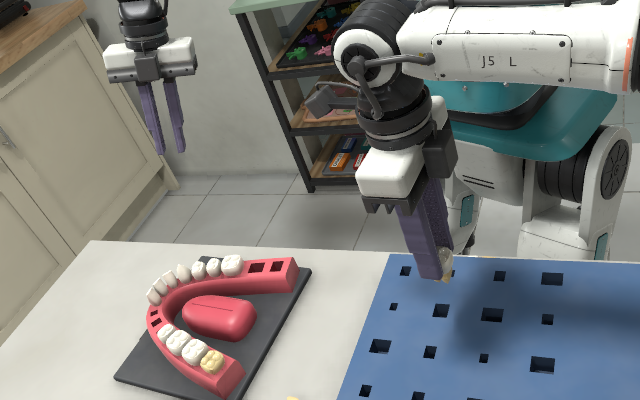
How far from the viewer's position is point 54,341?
0.984 metres

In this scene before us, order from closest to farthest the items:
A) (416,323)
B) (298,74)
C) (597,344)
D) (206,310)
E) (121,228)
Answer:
(597,344) → (416,323) → (206,310) → (298,74) → (121,228)

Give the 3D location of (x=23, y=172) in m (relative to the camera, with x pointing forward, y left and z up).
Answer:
(2.063, 1.007, 0.093)

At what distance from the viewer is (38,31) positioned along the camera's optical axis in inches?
81.52

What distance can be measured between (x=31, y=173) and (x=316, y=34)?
3.682ft

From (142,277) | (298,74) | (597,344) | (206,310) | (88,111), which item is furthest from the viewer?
(88,111)

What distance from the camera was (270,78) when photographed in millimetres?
2118

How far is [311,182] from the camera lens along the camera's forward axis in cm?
239.6

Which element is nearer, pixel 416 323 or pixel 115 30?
pixel 416 323

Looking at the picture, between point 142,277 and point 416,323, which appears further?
point 142,277

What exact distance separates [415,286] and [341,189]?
1612 millimetres

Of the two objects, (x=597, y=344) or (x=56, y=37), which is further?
(x=56, y=37)

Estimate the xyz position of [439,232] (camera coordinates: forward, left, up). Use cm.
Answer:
(66.4, -13.1, -3.5)

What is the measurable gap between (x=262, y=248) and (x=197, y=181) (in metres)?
1.849

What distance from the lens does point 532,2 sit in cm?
44.5

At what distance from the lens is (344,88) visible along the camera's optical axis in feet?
7.748

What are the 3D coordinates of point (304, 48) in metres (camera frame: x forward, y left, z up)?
(2.121, 0.054, 0.529)

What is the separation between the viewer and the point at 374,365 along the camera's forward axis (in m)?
0.718

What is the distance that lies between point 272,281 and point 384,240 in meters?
1.251

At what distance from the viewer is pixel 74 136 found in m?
2.263

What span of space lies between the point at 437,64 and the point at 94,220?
2.111 m

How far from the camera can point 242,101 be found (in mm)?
2417

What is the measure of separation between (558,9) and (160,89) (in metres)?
2.280
